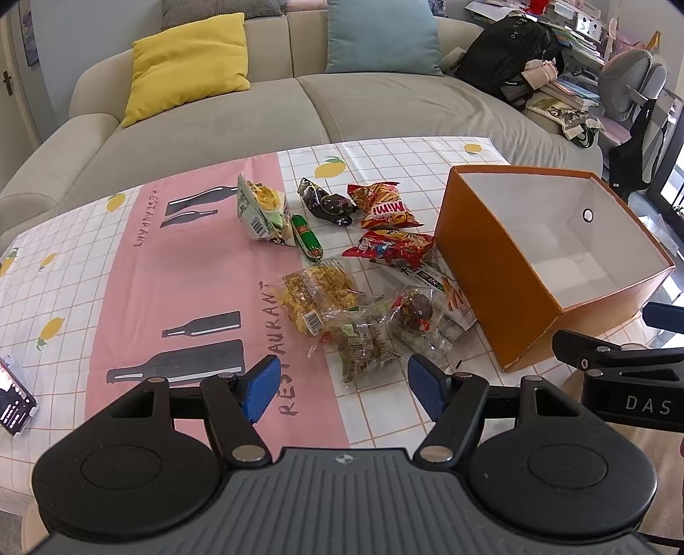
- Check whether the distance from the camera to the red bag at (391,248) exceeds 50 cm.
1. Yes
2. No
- 2
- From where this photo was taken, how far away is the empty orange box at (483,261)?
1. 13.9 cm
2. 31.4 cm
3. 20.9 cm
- 2
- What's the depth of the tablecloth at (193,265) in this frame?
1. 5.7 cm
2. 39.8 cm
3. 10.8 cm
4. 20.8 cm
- 2
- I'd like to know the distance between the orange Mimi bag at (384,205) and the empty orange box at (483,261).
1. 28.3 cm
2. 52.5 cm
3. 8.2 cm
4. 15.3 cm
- 4
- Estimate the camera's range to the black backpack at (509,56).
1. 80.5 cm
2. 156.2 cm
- 1
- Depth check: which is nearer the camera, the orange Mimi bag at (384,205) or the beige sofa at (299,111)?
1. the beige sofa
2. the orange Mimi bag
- 2
